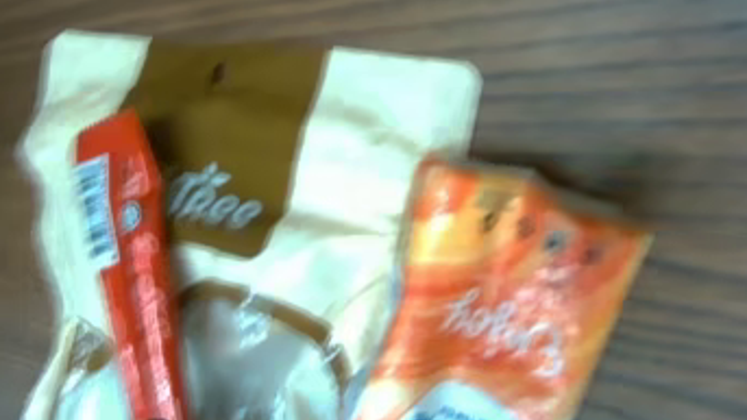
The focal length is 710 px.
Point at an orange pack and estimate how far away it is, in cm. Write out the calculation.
Location: (521, 255)
Edges: (401, 302), (598, 356)
Size in pixels = √((598 − 401)² + (356 − 302)²) = 204 px
Physical size ≈ 4.5 cm
Distance = focal length × physical size / size in pixels = 710 × 4.5 / 204 = 15.7 cm
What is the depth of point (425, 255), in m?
0.159
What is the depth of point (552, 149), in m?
0.180
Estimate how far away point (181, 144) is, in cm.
21.3
